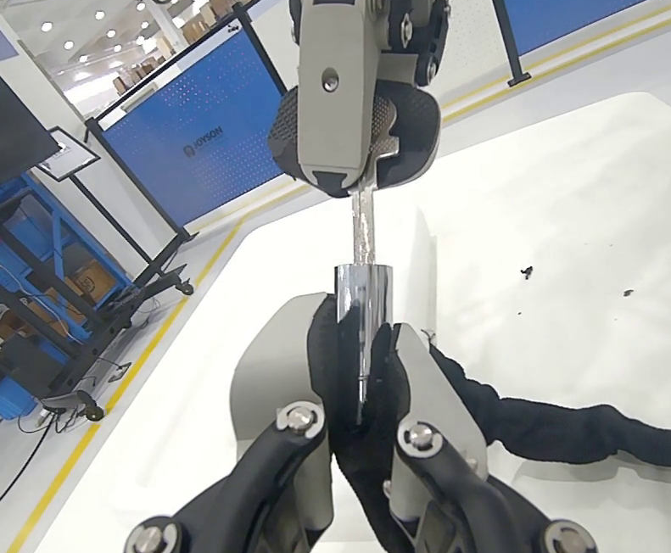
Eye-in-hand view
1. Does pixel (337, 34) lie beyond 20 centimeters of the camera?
No.
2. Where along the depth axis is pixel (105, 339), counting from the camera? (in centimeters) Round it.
Roughly 247 centimeters.
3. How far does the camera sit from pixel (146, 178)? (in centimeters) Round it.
Roughly 374 centimeters.
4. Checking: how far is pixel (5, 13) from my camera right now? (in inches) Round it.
Roughly 147 inches.
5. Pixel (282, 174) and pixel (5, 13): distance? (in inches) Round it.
Roughly 111 inches.
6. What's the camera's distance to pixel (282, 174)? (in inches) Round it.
Roughly 139 inches.
